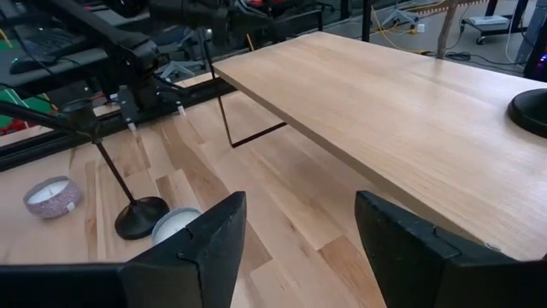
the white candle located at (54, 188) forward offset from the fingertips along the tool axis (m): 0.26
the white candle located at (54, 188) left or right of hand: left
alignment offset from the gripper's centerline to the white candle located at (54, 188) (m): 0.34 to the left and 0.13 down
